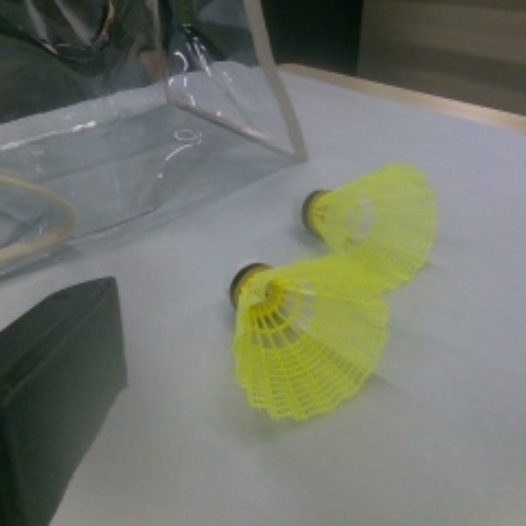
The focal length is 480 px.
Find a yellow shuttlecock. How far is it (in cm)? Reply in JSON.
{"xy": [371, 218], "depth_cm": 26.3}
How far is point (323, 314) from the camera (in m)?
0.21
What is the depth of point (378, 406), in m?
0.19
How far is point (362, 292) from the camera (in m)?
0.20
